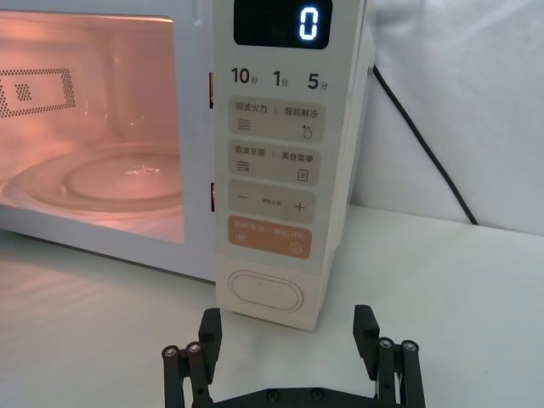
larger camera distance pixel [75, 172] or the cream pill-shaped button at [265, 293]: Pixel [75, 172].
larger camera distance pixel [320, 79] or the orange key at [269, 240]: The orange key at [269, 240].
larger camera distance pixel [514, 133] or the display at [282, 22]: Pixel [514, 133].
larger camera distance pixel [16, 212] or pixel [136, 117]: Pixel [136, 117].
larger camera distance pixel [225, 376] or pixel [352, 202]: Pixel [352, 202].
